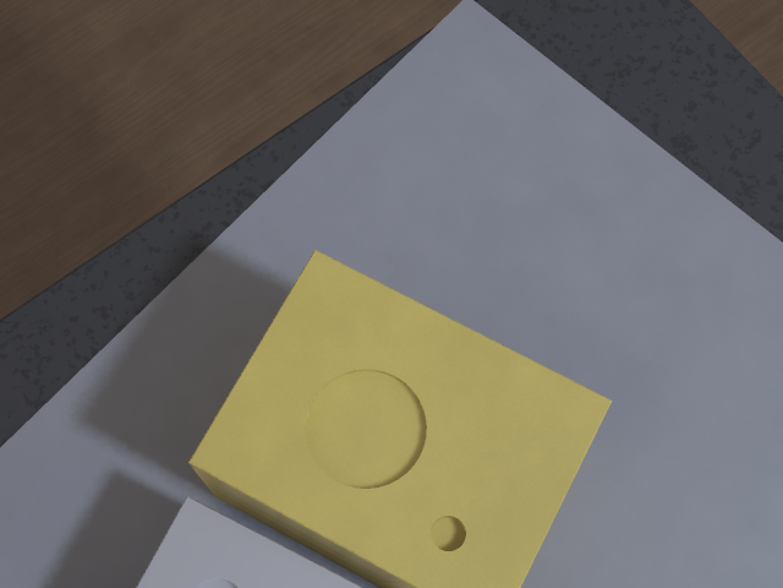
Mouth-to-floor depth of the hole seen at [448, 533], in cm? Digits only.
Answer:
0.5
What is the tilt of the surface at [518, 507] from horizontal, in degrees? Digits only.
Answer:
0
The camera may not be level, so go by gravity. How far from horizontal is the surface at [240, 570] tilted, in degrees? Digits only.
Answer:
0
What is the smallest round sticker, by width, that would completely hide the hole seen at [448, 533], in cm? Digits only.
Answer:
1.2
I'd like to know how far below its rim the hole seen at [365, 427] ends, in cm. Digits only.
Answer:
0.3
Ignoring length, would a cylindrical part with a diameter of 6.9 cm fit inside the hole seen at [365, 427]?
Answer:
no
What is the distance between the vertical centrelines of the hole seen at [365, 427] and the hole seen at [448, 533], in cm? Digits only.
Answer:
4.7
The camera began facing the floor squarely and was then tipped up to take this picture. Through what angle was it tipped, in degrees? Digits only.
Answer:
19
